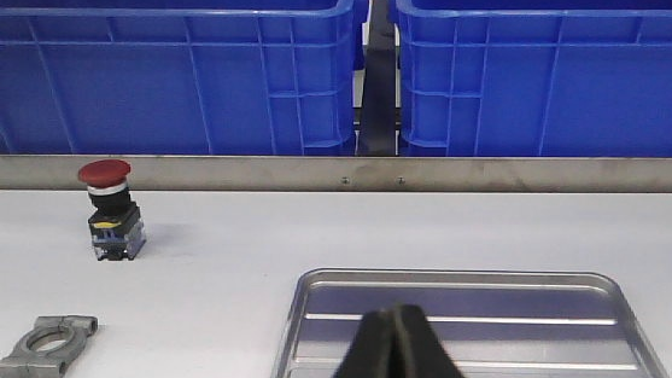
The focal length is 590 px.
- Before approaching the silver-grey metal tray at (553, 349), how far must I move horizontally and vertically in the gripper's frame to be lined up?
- 10.6 centimeters right / 16.1 centimeters down.
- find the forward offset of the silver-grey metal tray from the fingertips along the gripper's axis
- 23.0 centimeters.
